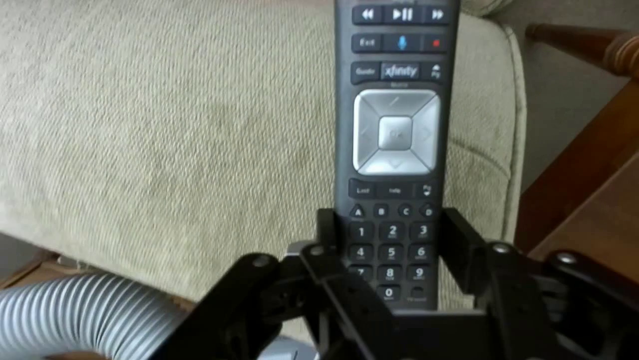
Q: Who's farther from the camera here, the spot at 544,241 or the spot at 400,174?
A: spot at 544,241
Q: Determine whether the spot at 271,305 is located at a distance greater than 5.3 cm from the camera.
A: Yes.
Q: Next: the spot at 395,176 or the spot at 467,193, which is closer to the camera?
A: spot at 395,176
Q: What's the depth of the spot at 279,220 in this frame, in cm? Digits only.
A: 25.3
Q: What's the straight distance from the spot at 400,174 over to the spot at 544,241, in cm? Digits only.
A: 26.0
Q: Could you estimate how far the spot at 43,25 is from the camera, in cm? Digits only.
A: 28.4
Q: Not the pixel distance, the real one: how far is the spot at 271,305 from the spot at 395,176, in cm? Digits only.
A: 7.1
